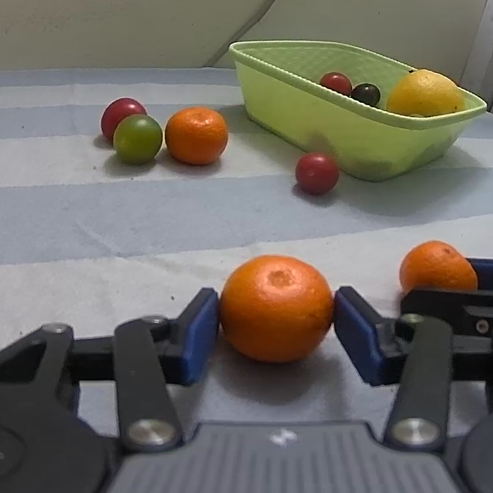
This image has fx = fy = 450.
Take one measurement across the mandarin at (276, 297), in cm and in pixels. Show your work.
True span ~ 3.6 cm
Edges: (276, 255), (276, 363)
Span in the image = 363 - 255 = 108 px
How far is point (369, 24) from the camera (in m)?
0.560
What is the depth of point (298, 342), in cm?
13.7
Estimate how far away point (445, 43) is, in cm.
63.8
